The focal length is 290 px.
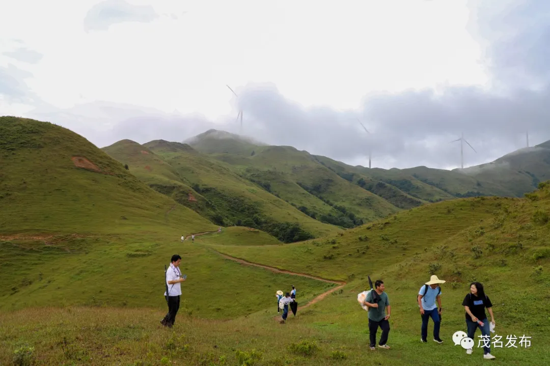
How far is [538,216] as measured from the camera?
22953 mm

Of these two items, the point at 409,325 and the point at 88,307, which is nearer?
the point at 409,325

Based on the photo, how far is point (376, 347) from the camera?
11.5m

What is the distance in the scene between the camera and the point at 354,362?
943 centimetres

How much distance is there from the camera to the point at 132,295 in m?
35.5

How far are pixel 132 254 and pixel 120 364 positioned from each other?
42.5m

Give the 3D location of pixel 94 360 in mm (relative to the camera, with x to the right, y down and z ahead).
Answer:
(-5034, 4977, 8180)

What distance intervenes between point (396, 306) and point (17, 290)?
150ft

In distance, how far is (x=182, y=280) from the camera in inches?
464

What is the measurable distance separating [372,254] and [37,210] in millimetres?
62750

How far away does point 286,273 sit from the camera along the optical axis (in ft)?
132

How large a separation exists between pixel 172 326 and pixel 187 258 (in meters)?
33.9

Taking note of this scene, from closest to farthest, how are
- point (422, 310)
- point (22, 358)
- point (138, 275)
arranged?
point (22, 358), point (422, 310), point (138, 275)

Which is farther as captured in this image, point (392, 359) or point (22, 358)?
point (392, 359)

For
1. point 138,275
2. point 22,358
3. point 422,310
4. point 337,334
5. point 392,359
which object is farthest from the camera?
point 138,275

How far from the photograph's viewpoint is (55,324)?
38.9 ft

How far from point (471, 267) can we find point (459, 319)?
8768mm

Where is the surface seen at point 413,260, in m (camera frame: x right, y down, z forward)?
(14.42, 8.07, 30.39)

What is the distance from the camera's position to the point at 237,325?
57.5ft

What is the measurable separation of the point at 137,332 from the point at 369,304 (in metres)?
8.88

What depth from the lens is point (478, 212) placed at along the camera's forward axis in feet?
150

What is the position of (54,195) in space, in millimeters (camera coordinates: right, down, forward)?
(-48584, 2858, 64375)
